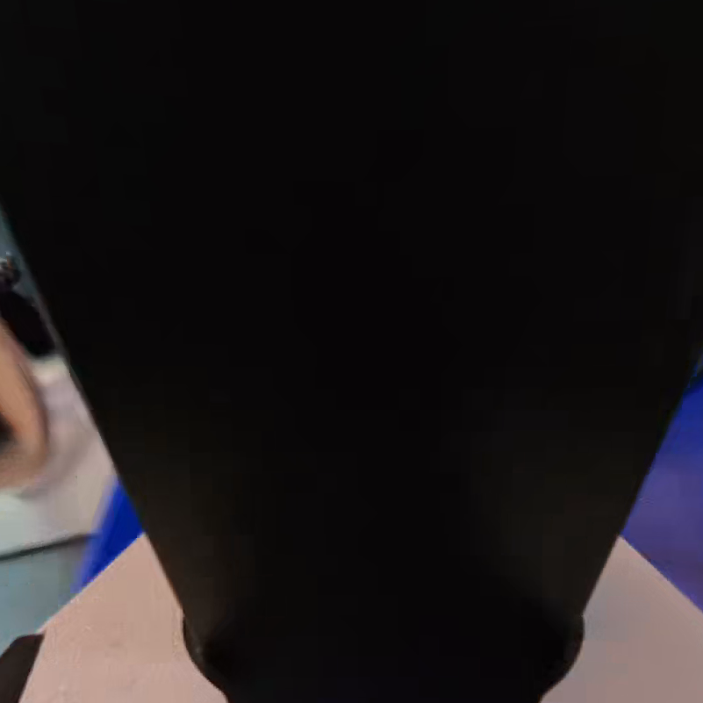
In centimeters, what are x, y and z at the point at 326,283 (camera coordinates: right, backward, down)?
(-0.2, -5.0, -0.4)

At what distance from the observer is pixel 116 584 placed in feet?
0.311

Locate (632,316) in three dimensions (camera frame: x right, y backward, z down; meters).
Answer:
(0.020, -0.052, -0.002)

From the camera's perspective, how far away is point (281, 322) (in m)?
0.053

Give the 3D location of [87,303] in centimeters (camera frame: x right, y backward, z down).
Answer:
(-1.8, -5.2, -0.2)

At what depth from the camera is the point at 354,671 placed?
0.081 meters

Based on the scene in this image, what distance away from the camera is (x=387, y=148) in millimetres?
45

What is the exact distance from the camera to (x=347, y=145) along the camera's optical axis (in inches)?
1.76

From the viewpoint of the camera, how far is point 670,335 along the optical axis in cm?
5.4

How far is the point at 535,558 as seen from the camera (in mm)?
71

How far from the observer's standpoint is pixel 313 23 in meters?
0.041

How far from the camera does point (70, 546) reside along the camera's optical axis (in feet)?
1.404
